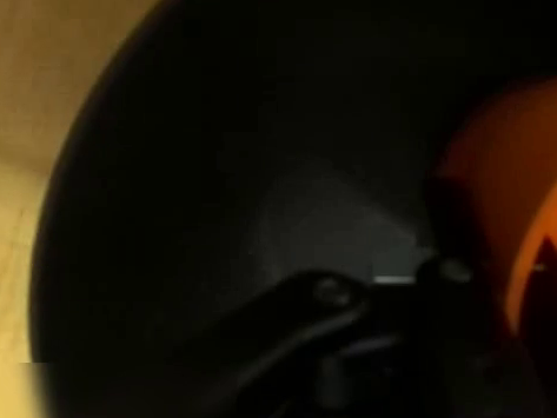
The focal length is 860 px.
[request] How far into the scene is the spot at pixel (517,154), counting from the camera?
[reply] 15.7 centimetres
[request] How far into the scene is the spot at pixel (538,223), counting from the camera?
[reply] 13.4 centimetres
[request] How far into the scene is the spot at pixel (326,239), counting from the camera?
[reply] 20.5 centimetres
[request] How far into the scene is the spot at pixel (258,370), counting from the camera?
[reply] 10.5 centimetres
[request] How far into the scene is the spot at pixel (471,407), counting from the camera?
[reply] 9.1 centimetres
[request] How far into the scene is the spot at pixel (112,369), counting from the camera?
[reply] 17.4 centimetres
